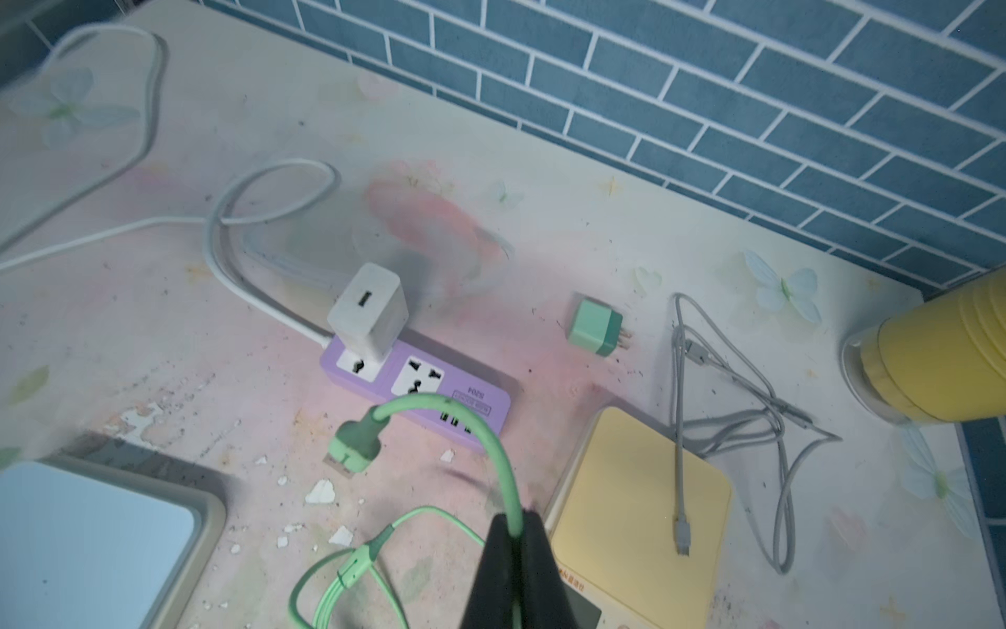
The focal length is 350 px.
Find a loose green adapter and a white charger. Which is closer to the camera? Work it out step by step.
Loose green adapter: pixel (597, 326), depth ~ 36.2 cm
White charger: pixel (370, 310), depth ~ 26.0 cm
Comparison: 26.0 < 36.2
Closer: white charger
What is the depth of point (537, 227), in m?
0.44
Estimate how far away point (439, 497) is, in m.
0.29
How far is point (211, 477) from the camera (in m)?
0.27
